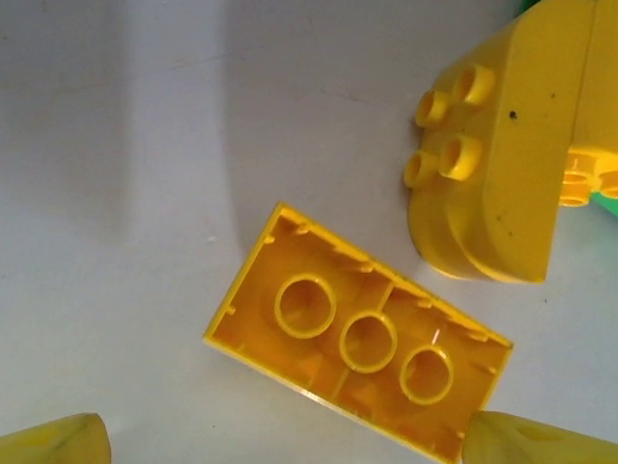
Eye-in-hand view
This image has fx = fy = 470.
The estimated distance from the upside-down yellow brick at <361, 336> to the rounded yellow brick at <505, 156> is 1.9 inches.
Edge to edge, the upside-down yellow brick at <361, 336> spans 1.2 inches.
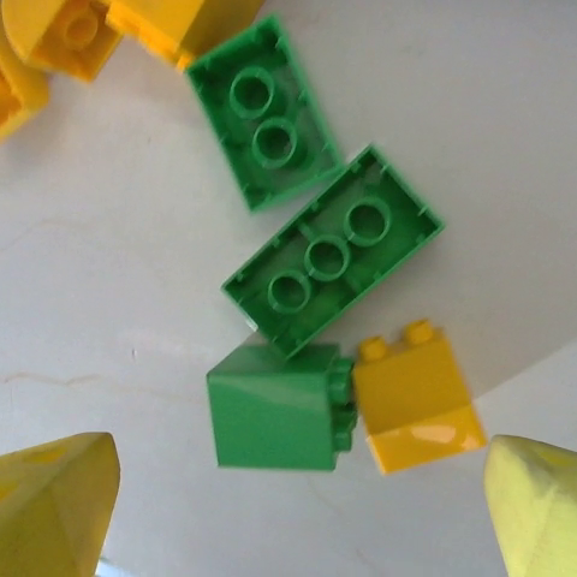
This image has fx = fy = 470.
The estimated distance from the squat green brick at <274, 421> to the small yellow brick at <418, 403> is 1.7 inches.
Edge to edge, the small yellow brick at <418, 403> spans 1.2 inches.
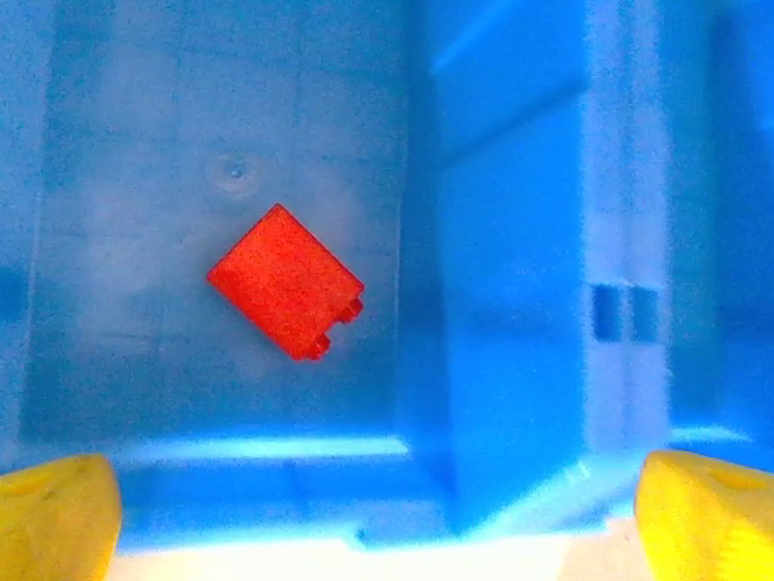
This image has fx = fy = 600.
Edge to edge, the red brick at <284, 281> spans 1.5 inches.
